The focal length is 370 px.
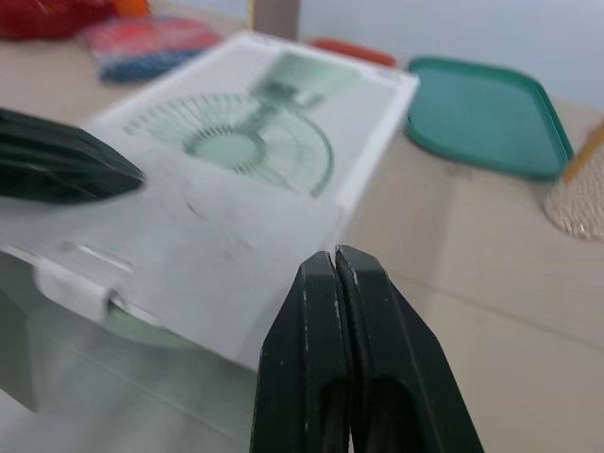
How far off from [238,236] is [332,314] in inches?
3.51

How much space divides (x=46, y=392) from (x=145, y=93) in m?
0.168

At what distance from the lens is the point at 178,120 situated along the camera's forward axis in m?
0.202

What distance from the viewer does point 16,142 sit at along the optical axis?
0.457ft

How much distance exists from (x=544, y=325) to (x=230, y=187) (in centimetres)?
21.9

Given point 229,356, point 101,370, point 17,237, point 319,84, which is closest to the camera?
point 229,356

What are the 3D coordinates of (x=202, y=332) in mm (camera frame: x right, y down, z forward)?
(-33, 33, 120)

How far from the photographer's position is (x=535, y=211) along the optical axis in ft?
1.052

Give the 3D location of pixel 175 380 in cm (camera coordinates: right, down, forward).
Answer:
(-6.5, 7.6, 18.9)

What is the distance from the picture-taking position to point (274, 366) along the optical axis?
0.200 feet

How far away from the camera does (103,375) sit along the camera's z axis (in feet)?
0.617

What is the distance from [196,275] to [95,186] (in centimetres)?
6.3

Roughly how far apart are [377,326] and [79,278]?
0.112 metres

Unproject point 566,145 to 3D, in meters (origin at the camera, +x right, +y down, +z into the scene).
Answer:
(0.285, -0.093, 0.392)

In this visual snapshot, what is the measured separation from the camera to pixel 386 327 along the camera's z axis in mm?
64

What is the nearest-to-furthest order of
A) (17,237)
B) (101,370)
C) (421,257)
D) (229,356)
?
(229,356)
(17,237)
(101,370)
(421,257)

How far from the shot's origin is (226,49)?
10.47 inches

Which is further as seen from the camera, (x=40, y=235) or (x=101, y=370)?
(x=101, y=370)

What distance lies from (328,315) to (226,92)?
0.638ft

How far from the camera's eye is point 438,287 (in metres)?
0.250

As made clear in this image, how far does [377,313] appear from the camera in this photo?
0.218 ft

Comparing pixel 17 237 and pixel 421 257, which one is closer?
pixel 17 237

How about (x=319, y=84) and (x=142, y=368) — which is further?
(x=319, y=84)
